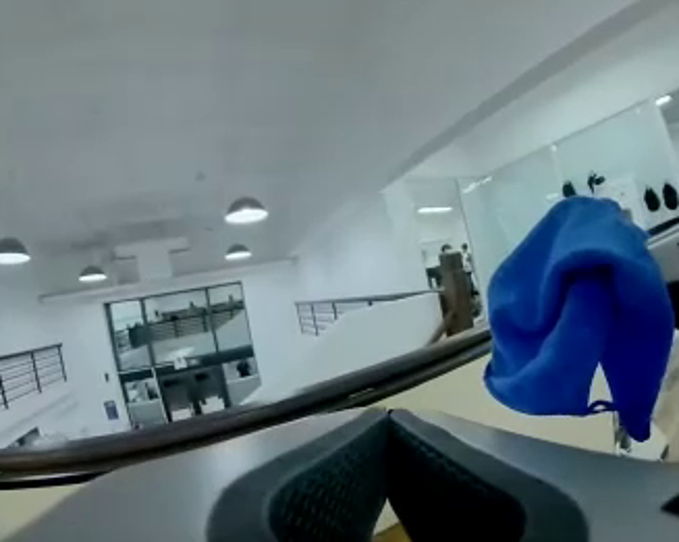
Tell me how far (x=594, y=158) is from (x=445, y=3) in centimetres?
236.0

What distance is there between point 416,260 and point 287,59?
2518 millimetres

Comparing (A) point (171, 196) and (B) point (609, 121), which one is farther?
(A) point (171, 196)

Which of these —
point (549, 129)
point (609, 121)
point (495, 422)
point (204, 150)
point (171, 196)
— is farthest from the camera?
point (171, 196)

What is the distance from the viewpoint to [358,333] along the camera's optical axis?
2.226m

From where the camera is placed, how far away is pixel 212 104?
10.329 feet

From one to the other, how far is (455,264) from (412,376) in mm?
2147

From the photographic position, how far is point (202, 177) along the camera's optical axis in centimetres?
436.3

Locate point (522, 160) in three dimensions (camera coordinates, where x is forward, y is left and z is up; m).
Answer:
(3.465, -2.327, 1.425)

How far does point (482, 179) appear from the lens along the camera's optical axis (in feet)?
13.131

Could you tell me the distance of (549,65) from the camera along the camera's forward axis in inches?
51.67

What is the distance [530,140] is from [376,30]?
227.9cm

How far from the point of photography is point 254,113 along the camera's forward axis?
3.438 m

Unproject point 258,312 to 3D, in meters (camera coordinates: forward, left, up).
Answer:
(6.138, 1.594, -0.816)

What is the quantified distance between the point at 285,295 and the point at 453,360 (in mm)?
5515

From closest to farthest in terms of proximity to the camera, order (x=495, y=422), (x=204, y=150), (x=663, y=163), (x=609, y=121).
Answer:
(x=495, y=422) < (x=663, y=163) < (x=609, y=121) < (x=204, y=150)

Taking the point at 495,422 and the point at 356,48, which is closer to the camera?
the point at 495,422

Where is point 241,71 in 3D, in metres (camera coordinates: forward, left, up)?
(2.794, 1.027, 1.978)

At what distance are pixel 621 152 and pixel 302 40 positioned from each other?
3.457 metres

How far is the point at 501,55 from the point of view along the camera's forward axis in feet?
4.937

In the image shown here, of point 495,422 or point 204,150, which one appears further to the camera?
point 204,150

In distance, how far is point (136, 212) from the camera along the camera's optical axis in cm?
471.4

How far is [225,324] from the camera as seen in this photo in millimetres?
6270
